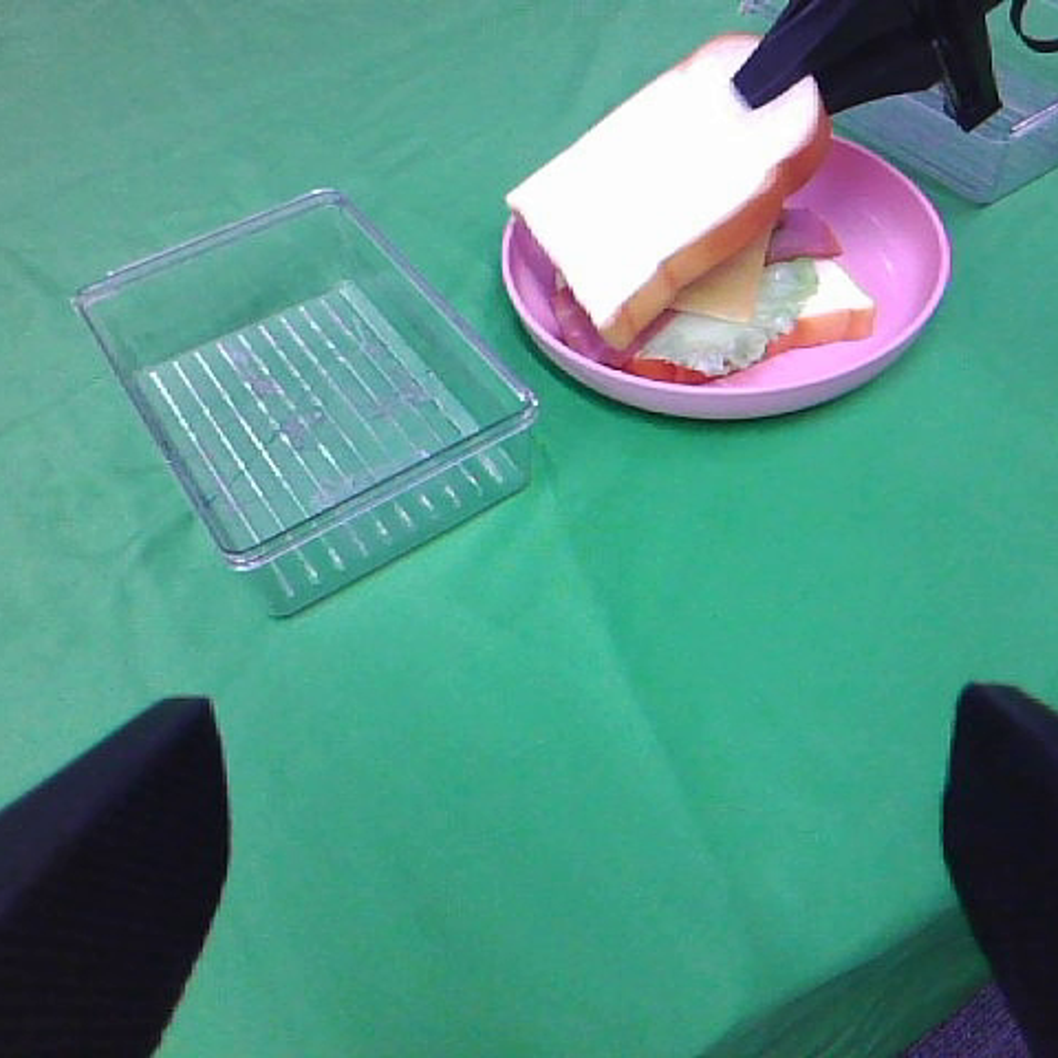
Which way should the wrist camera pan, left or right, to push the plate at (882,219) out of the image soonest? Left.
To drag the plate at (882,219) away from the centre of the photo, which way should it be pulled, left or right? Right.
